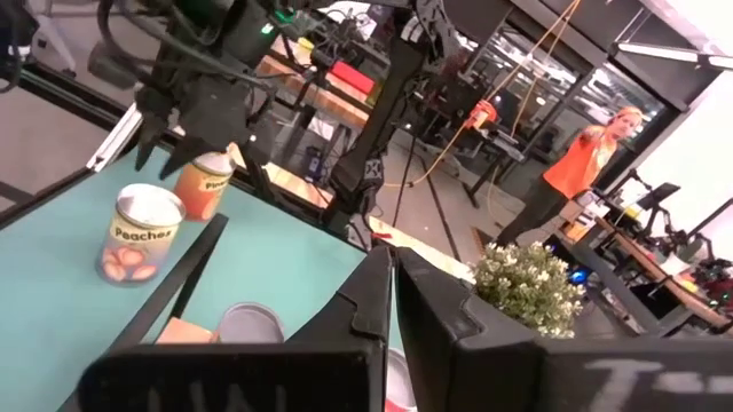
Q: Find the real distance, not the image one, between point (557,126) and point (591,284).
A: Roughly 2.12 metres.
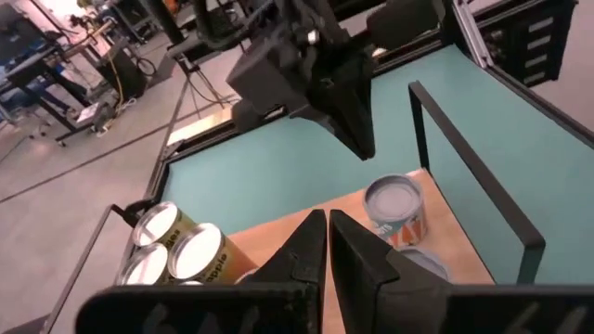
Q: Find the real distance, not the image one, between point (182,57) and point (121,119).
A: Roughly 3.45 metres.
